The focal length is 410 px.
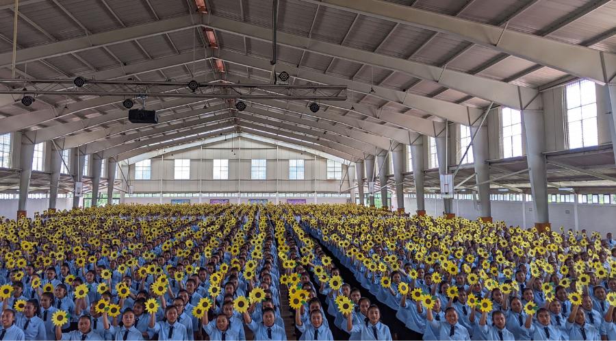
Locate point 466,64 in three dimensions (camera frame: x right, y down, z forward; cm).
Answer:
(691, -461, 1781)

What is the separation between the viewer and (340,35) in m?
17.5

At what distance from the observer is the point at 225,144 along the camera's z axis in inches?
2373

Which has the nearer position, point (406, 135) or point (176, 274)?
point (176, 274)

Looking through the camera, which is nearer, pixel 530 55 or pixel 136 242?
pixel 530 55

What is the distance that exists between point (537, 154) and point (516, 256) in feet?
28.0

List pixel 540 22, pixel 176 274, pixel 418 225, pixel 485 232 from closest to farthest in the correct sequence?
pixel 176 274 < pixel 540 22 < pixel 485 232 < pixel 418 225

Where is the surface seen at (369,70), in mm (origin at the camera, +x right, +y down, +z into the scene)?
(3283, -5278, 21641)

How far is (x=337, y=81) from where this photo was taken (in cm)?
2336

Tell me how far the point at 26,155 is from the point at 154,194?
29179mm

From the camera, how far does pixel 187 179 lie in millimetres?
59625

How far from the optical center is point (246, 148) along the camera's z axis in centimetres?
6041

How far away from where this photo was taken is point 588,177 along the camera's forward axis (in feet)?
69.4

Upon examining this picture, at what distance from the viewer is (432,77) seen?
1806 cm

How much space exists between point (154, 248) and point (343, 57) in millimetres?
11320

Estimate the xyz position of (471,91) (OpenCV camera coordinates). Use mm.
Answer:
(7333, -3551, 18344)

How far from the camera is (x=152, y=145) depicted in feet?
175

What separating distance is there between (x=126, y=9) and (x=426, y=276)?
14979 millimetres

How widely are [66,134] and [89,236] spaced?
1658 cm

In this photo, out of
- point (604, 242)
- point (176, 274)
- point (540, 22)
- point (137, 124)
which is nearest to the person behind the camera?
point (176, 274)

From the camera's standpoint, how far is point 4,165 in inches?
1194

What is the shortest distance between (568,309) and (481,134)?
701 inches
